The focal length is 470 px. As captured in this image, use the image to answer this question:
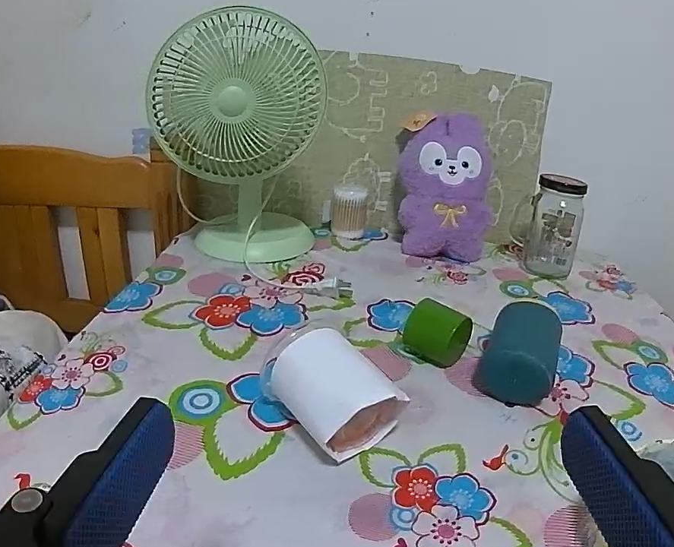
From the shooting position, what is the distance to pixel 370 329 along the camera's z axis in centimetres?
47.6

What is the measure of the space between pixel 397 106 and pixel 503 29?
217 millimetres

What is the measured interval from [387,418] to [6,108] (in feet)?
2.95

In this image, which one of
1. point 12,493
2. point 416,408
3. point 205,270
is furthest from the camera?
point 205,270

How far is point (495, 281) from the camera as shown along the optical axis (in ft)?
2.00

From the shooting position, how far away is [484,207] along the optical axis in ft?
2.17

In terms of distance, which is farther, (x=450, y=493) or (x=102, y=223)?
(x=102, y=223)

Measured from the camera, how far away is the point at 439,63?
665 mm

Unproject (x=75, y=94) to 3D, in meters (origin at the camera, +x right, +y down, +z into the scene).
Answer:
(-0.474, -0.317, 0.701)

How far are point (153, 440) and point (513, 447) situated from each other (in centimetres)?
29.5

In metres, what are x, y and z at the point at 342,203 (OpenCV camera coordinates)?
(0.008, -0.107, 0.712)

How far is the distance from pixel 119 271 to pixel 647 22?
1.05 meters

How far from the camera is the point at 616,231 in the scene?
2.431 feet

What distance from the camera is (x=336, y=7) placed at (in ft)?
2.10

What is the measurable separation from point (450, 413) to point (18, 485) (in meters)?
0.33

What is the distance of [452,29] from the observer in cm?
64.1

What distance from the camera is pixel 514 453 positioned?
31.2 cm

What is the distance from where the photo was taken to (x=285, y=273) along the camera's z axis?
1.946 ft

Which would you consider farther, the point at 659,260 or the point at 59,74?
the point at 659,260

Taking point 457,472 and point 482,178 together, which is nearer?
point 457,472

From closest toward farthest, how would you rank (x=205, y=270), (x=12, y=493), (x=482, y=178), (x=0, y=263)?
(x=12, y=493), (x=205, y=270), (x=482, y=178), (x=0, y=263)

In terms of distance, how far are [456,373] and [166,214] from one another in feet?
1.79

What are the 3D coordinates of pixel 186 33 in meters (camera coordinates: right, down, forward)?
(-0.179, -0.277, 0.474)
